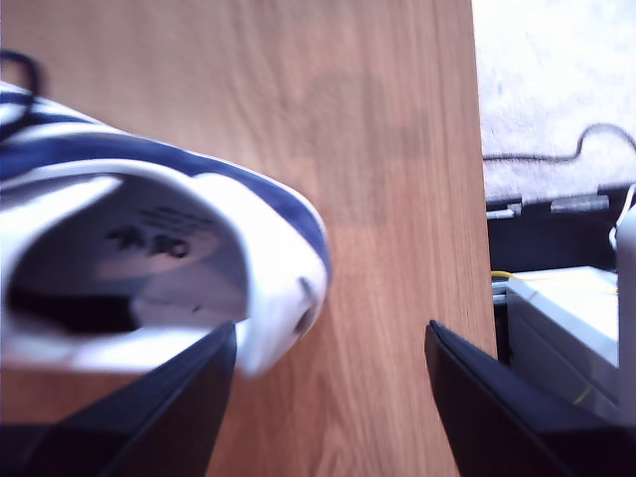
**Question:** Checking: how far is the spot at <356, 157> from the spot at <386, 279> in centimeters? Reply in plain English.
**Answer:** Roughly 6.6 cm in a straight line.

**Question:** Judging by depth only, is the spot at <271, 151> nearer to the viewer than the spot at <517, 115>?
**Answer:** yes

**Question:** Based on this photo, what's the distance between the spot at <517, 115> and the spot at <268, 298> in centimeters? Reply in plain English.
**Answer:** Close to 101.3 cm.

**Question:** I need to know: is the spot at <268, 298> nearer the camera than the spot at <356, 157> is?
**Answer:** yes

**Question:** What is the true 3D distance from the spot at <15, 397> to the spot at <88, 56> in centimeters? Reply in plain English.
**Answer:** Close to 19.5 cm.

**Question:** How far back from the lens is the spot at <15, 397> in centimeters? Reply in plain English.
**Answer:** The camera is 25.8 cm from the spot at <15, 397>.

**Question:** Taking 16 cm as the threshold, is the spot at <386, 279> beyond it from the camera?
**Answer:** yes

